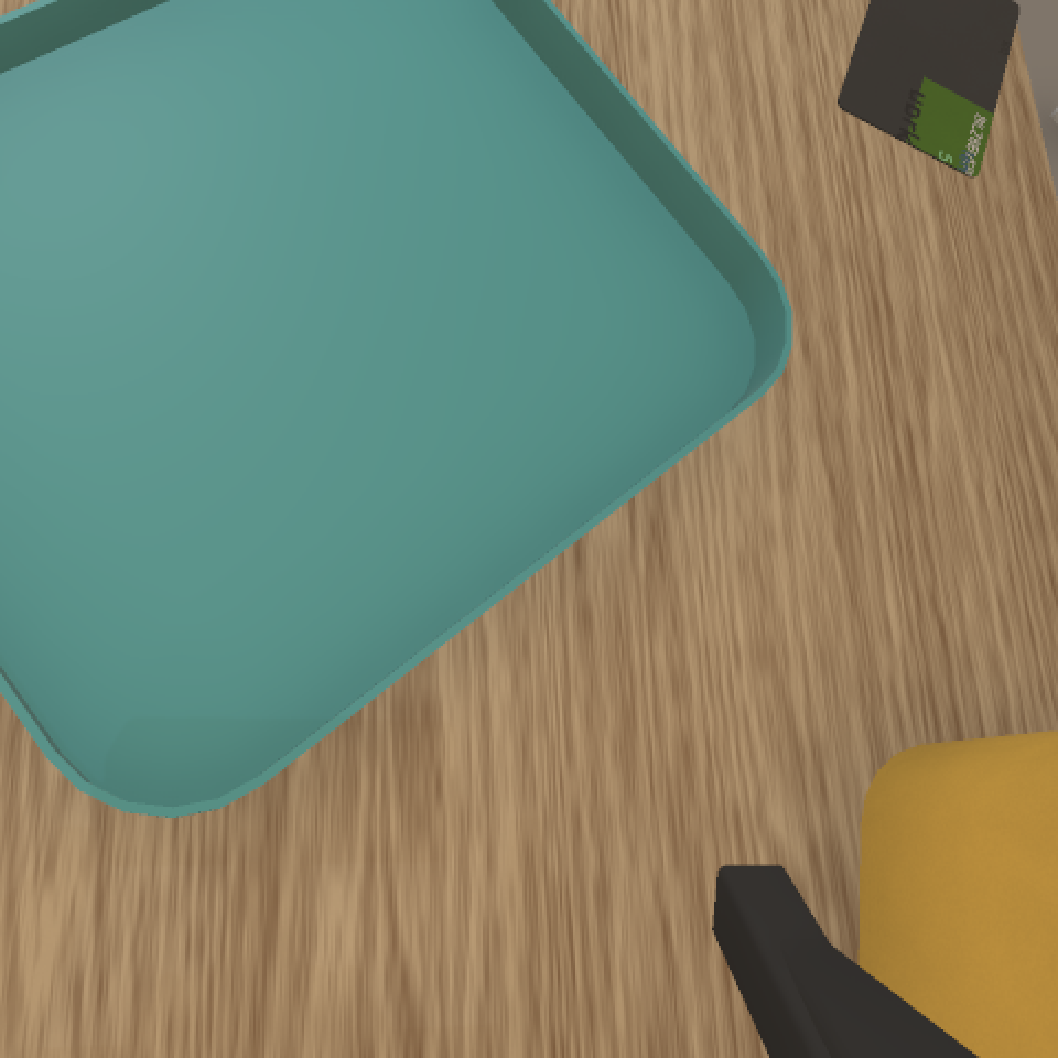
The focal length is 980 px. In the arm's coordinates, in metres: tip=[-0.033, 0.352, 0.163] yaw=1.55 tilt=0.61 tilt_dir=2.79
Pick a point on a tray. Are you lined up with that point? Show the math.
Tray: at (236, 344)
Going straight down, the gripper lands at: (251, 861)
Gap right in the picture ≈ -0.009 m
Gap up in the picture ≈ 0.126 m
Picture right, in the arm's axes = (cos(yaw), sin(yaw)) = (cos(1.55), sin(1.55)) = (0.021, 1.000)
Picture up, in the arm's axes = (-sin(yaw), cos(yaw)) = (-1.000, 0.021)
Move = gap right * picture right + gap up * picture up = -0.009 * (0.021, 1.000) + 0.126 * (-1.000, 0.021) = (-0.126, -0.006) m
New position = tip + move = (-0.033, 0.352) + (-0.126, -0.006) = (-0.159, 0.346) m
Length of the move = sqrt((-0.126)^2 + (-0.006)^2) = 0.126 m
Lined up (within 0.02 m)? 0.126 >= 0.02, so no
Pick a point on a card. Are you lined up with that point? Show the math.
Card: at (931, 73)
Going straight down, the gripper lands at: (251, 861)
Gap right in the picture ≈ 0.222 m
Gap up in the picture ≈ 0.252 m
Picture right, in the arm's axes = (cos(yaw), sin(yaw)) = (cos(1.55), sin(1.55)) = (0.021, 1.000)
Picture up, in the arm's axes = (-sin(yaw), cos(yaw)) = (-1.000, 0.021)
Move = gap right * picture right + gap up * picture up = 0.222 * (0.021, 1.000) + 0.252 * (-1.000, 0.021) = (-0.247, 0.227) m
New position = tip + move = (-0.033, 0.352) + (-0.247, 0.227) = (-0.280, 0.579) m
Length of the move = sqrt((-0.247)^2 + 0.227^2) = 0.335 m
Lined up (within 0.02 m)? 0.335 >= 0.02, so no
